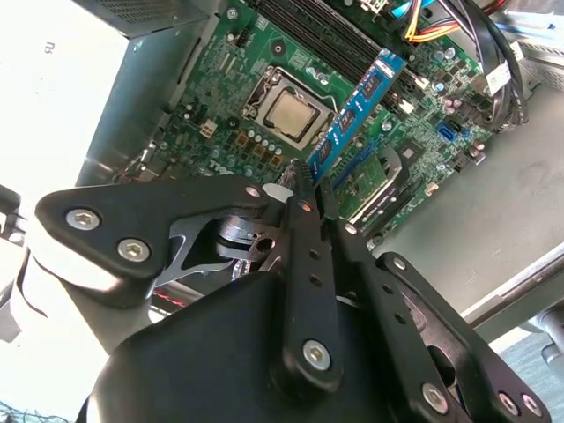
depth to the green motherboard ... 0.32 metres.
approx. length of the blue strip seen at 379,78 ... 0.06 metres.
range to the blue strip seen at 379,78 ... 0.14 metres.
